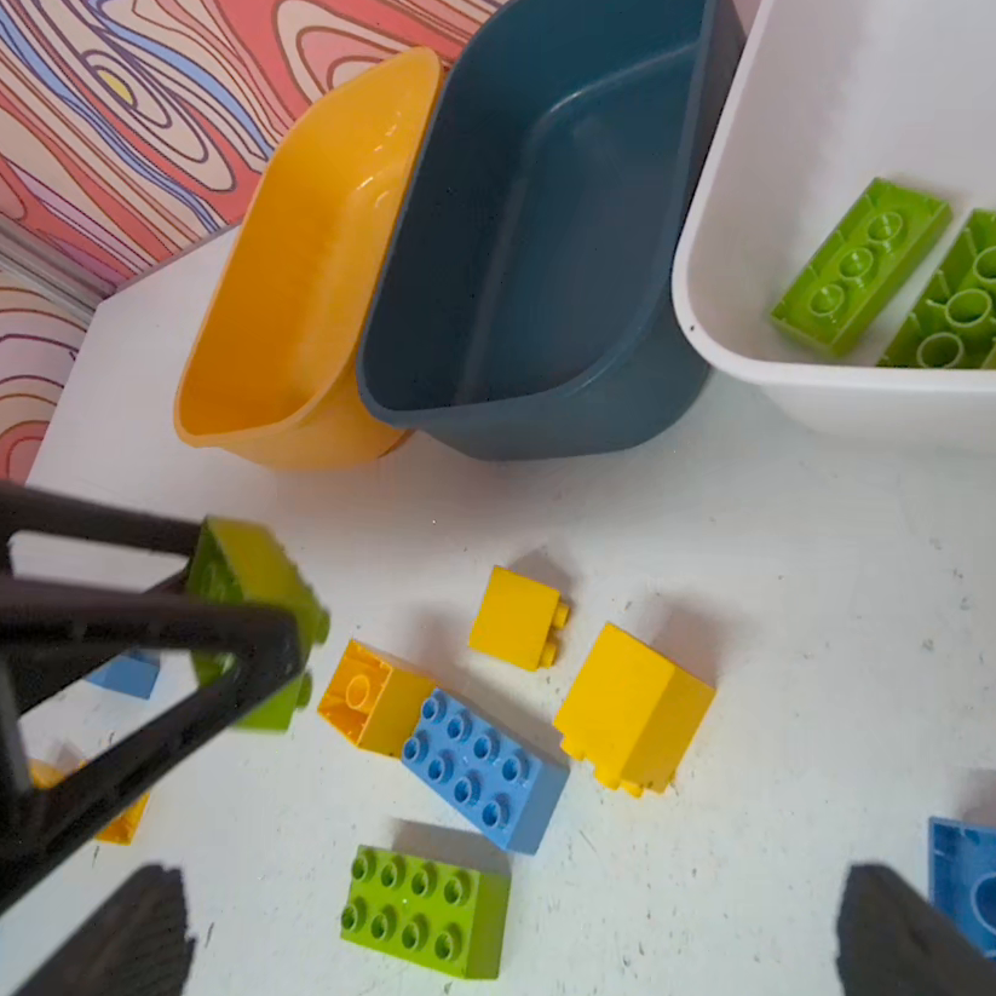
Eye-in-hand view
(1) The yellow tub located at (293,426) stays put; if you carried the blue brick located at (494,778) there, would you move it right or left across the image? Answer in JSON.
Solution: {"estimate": "left"}
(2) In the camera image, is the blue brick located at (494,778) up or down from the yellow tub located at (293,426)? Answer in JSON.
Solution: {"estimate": "down"}
